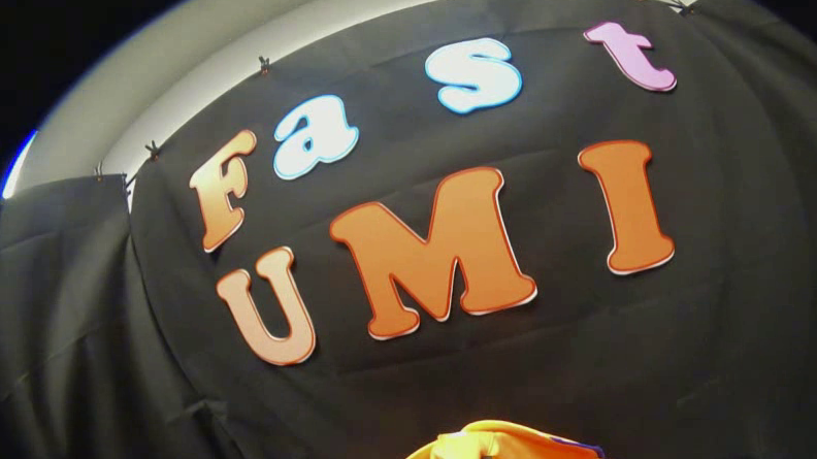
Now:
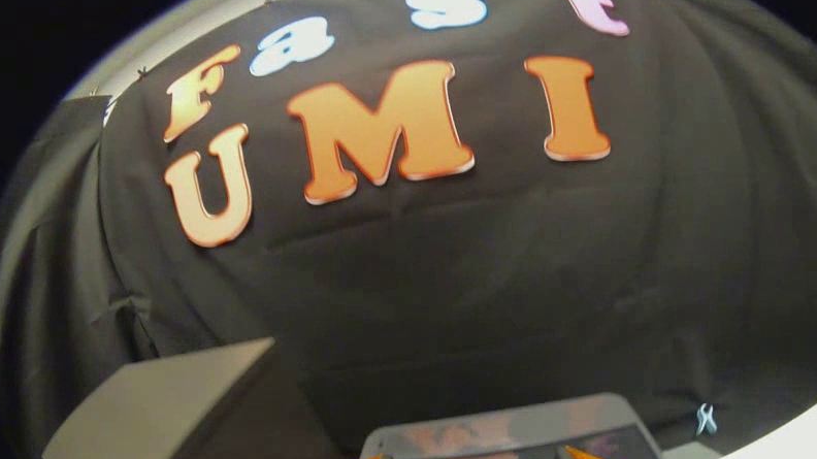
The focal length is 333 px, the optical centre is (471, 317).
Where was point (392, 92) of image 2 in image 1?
[440, 213]
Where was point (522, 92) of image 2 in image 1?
[578, 196]
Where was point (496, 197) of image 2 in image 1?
[562, 324]
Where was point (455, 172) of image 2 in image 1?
[519, 304]
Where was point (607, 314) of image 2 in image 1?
[670, 413]
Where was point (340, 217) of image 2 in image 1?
[408, 351]
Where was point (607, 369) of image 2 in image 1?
[668, 456]
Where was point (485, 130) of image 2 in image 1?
[544, 250]
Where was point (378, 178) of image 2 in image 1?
[440, 315]
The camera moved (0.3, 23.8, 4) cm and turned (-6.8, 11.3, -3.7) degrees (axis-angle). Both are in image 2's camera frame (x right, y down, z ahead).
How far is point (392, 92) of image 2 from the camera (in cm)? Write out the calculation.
In image 1: (440, 213)
Lens distortion: too large to triangulate
Depth ≈ 55.3 cm
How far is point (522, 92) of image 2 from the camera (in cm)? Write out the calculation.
In image 1: (578, 196)
Lens distortion: too large to triangulate
Depth ≈ 57.9 cm
